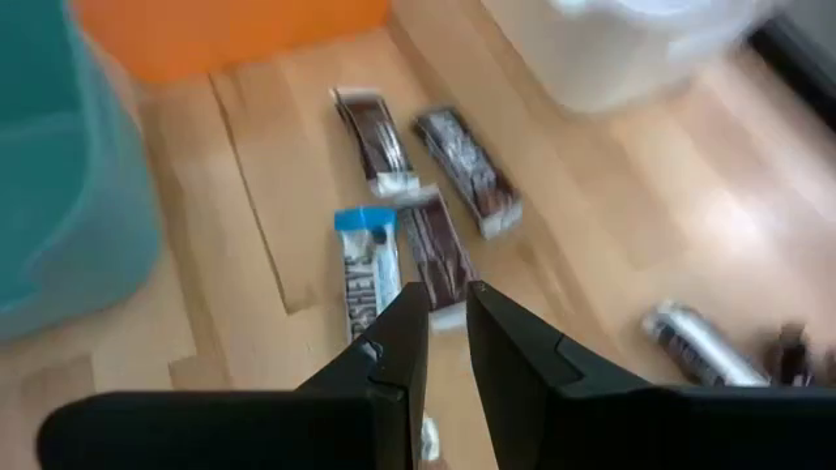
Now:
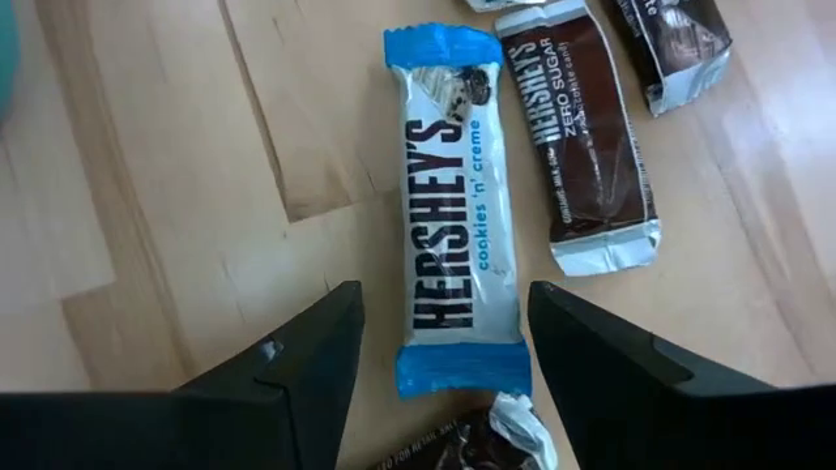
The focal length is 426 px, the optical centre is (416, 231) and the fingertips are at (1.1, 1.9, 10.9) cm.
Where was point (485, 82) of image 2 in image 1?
[384, 233]
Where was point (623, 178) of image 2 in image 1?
[460, 276]
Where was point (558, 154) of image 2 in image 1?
[426, 267]
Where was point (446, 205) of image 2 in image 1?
[365, 296]
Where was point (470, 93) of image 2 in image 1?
[376, 239]
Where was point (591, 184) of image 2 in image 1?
[444, 281]
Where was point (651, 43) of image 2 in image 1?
[473, 203]
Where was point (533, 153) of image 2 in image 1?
[417, 267]
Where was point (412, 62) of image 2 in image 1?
[347, 227]
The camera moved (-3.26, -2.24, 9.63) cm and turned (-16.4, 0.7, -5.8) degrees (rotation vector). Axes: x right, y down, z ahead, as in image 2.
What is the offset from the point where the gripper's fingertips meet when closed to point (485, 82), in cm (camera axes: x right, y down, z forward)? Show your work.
Match in image 1: (384, 233)
Lens distortion: small
Without the rotation = (384, 233) rotated by (16.4, -0.7, 5.8) degrees = (384, 104)
Parallax in x = 384 - 485 = -101 px
Pixels from centre = 384 - 416 = -32 px
Depth = (focal length · move right - pixels from centre · move ahead) / parallax = (426 · (-3.26) - (-32) · 9.63) / (-101) = (-1388.76 - (-308.16)) / (-101) = -1080.6 / (-101) = 10.7 cm
Right of the camera = (x - centre x) · depth / focal length = (485 - 416) · 10.7 / 426 = 1.7 cm
Down from the camera = (y - centre y) · depth / focal length = (82 - 231) · 10.7 / 426 = -3.7 cm
From the fingertips = (right, down, depth) - fingertips = (1.7, -3.7, 10.7) - (1.1, 1.9, 10.9) = (0.6, -5.6, -0.2) cm
Would the fingertips close on that exact spot? no
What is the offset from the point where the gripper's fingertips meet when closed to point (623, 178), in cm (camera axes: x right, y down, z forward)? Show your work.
Match in image 1: (460, 276)
Lens distortion: small
Without the rotation = (460, 276) rotated by (16.4, -0.7, 5.8) degrees = (457, 157)
Parallax in x = 457 - 623 = -166 px
Pixels from centre = 457 - 416 = 41 px
Depth = (focal length · move right - pixels from centre · move ahead) / parallax = (426 · (-3.26) - 41 · 9.63) / (-166) = (-1388.76 - 394.83) / (-166) = -1783.59 / (-166) = 10.7 cm
Right of the camera = (x - centre x) · depth / focal length = (623 - 416) · 10.7 / 426 = 5.2 cm
Down from the camera = (y - centre y) · depth / focal length = (178 - 231) · 10.7 / 426 = -1.3 cm
From the fingertips = (right, down, depth) - fingertips = (5.2, -1.3, 10.7) - (1.1, 1.9, 10.9) = (4.1, -3.2, -0.2) cm
Would the fingertips close on that exact spot? no
